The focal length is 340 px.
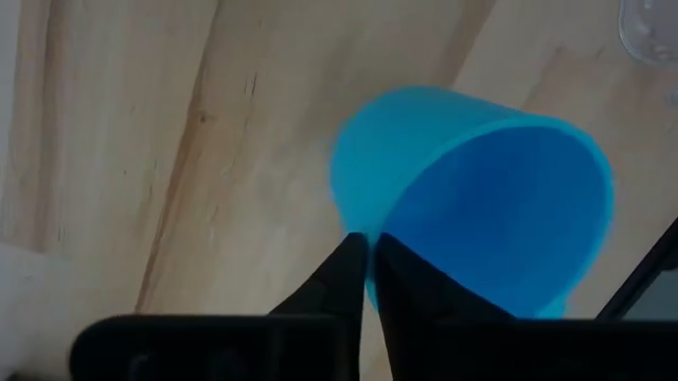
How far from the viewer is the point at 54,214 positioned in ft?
0.724

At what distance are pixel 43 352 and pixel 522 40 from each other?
0.400 metres

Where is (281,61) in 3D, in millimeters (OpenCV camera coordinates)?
(-35, -76, 197)

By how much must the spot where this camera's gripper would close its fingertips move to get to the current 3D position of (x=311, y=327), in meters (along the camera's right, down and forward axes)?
(-0.013, -0.005, -0.074)

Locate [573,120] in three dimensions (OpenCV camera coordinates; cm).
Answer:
(15.1, -4.8, 22.1)

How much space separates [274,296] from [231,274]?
3.6 centimetres

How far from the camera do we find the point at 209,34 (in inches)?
7.48

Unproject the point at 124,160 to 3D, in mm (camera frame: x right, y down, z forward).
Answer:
(-135, -21, 211)

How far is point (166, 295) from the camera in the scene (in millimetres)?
248

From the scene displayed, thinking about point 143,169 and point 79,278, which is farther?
point 79,278

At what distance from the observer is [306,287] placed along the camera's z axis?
2.75 inches

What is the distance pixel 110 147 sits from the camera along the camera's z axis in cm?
20.8

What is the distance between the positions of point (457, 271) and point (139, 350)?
0.458 feet

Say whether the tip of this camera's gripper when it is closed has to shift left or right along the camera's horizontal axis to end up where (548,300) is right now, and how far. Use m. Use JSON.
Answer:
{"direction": "right", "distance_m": 0.068}

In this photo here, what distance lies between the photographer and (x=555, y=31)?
200mm

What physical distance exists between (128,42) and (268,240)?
0.471 ft

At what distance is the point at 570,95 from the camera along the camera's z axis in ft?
0.705

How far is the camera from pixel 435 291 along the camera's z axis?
0.223 ft

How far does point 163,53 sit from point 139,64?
0.016 m

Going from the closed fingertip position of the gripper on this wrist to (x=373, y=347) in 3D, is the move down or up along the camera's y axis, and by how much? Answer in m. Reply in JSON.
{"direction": "down", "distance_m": 0.107}

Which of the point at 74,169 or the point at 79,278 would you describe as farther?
the point at 79,278

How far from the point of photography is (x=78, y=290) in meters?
0.242

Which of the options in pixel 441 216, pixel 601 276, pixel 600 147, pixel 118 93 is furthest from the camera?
pixel 601 276

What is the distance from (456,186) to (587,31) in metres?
0.130

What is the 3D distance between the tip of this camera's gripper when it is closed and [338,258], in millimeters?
27

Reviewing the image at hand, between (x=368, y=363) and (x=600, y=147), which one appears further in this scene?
(x=368, y=363)

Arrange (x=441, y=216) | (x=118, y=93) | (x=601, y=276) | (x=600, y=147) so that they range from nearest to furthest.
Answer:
(x=441, y=216), (x=118, y=93), (x=600, y=147), (x=601, y=276)
